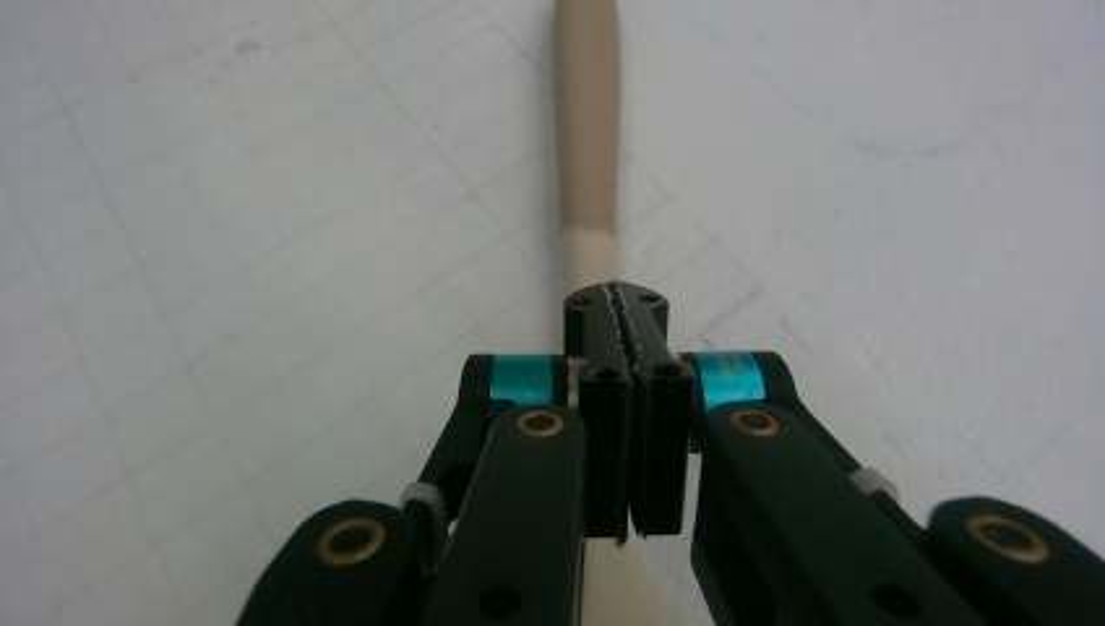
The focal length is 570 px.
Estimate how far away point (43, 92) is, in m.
0.199
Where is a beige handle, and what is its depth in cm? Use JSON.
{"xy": [585, 32], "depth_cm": 20.1}
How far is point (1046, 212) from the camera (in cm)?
16.6
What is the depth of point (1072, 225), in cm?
16.4
